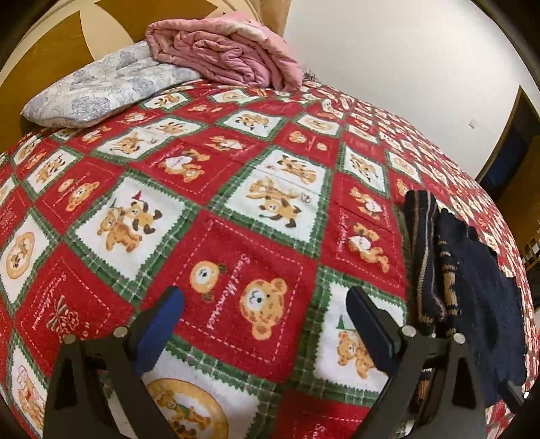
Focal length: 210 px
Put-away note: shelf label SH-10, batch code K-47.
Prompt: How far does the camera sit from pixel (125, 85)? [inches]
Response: 10.2

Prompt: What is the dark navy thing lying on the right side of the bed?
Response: A piece of dark clothing or fabric

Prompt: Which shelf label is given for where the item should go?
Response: The item should go to the shelf labelled SH-10.

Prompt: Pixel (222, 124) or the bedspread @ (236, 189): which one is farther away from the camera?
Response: pixel (222, 124)

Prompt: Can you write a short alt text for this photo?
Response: A robot gripper above a bed with a red and white teddy bear patchwork cover, with folded fabric and clothing lying on it.

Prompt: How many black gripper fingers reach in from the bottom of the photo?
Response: There are two black gripper fingers.

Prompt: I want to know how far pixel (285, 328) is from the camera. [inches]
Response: 4.4

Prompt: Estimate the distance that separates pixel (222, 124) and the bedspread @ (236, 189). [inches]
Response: 6.3

